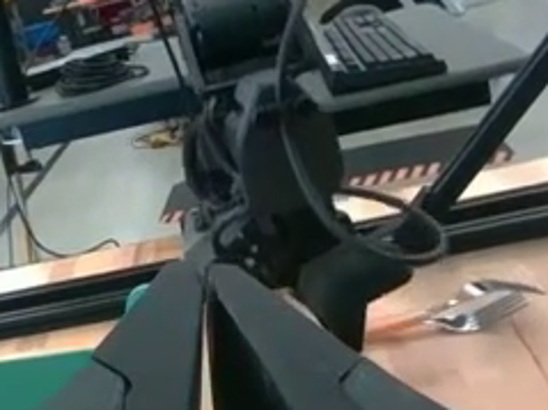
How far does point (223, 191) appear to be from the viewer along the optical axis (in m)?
0.650

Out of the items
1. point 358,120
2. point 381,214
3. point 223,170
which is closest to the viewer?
point 223,170

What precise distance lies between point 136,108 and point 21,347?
46.4 cm

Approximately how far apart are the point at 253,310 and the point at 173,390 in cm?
2.4

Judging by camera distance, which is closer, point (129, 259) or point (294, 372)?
point (294, 372)

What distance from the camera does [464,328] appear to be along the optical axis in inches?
24.15

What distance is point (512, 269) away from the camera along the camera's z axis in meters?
0.683

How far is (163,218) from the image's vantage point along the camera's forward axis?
330.0 cm

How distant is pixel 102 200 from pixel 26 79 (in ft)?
8.284

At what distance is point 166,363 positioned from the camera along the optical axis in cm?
7.3

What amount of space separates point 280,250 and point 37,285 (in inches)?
16.34

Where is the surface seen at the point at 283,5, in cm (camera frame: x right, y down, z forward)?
(0.5, -12.8, 47.9)

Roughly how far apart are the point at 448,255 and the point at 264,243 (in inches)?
11.40

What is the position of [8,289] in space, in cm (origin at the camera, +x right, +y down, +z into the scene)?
(-30.2, 9.8, 81.1)

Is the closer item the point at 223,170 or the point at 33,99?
the point at 223,170

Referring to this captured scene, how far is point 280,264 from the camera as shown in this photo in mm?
488

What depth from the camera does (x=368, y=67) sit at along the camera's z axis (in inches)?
42.42

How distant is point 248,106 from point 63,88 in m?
0.777

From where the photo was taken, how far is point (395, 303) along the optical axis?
66.0 cm

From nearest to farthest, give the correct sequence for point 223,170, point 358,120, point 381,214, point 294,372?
point 294,372 < point 223,170 < point 381,214 < point 358,120

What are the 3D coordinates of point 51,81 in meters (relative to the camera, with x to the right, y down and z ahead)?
(-0.377, -0.210, 1.210)

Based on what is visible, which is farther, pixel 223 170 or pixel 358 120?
pixel 358 120

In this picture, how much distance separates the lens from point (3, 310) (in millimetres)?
765
